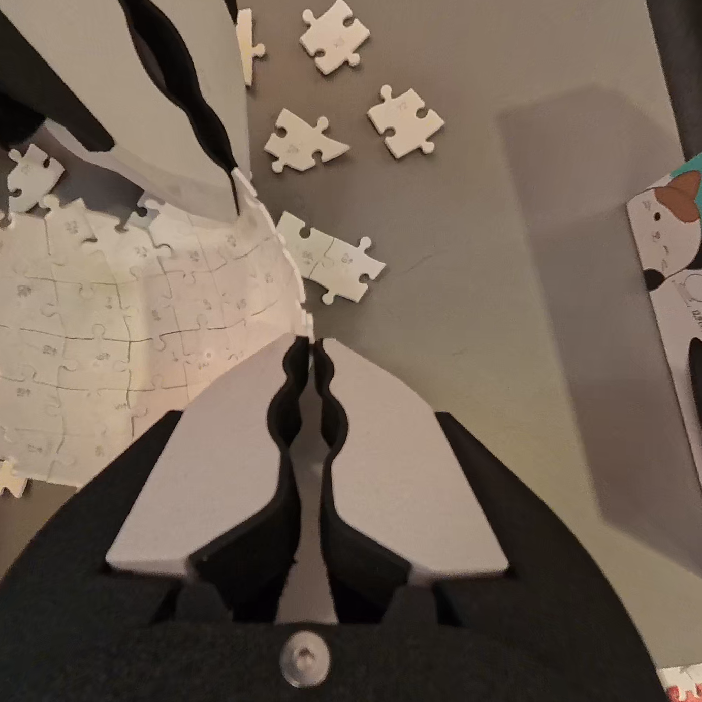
Less than 90 millimetres from the camera: is that where the spot at pixel column 672, row 656 is? Reply YES or NO. NO.
Could you figure out which of the spot at pixel column 53, row 339 and the spot at pixel column 279, row 102 is farther away? The spot at pixel column 279, row 102.
The spot at pixel column 342, row 507 is how far from the camera? 71 millimetres.
Can you tell how far the spot at pixel column 508, row 323 is from the camera? 213 millimetres.
Could you figure out which of the spot at pixel column 589, row 372 and the spot at pixel column 69, row 119 is farther away? The spot at pixel column 589, row 372.
How far is it from the spot at pixel column 672, row 656 over to the spot at pixel column 342, row 507? 231 millimetres.
I'm wondering how far the spot at pixel column 53, row 339 is from the spot at pixel column 589, row 372. 242 millimetres.
